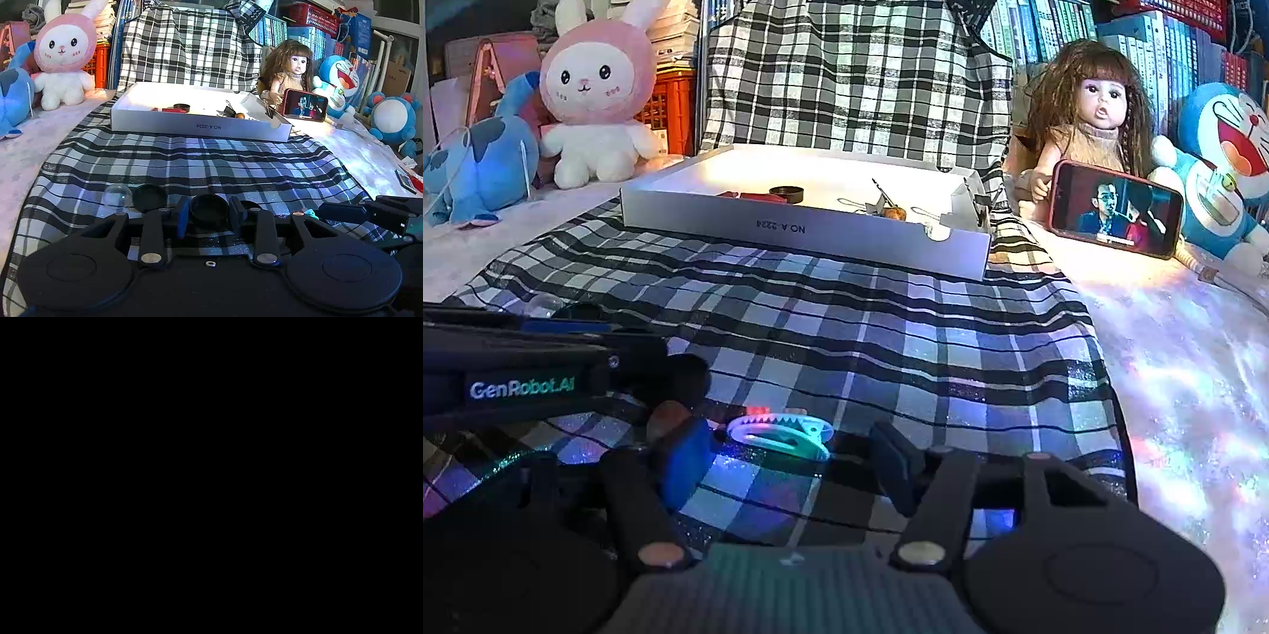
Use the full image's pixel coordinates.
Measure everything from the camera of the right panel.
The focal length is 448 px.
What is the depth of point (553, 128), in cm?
52.2
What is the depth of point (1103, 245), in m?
0.378
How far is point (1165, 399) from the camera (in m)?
0.181
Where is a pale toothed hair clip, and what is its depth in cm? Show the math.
Position in the image: (781, 434)
Edges: (730, 421), (828, 442)
Apparent span = sqrt((828 - 730)^2 + (442 - 421)^2) = 100 px
Physical span ≈ 3.8 cm
Distance = focal length * physical span / apparent span = 448 * 3.8 / 100 = 17.0 cm
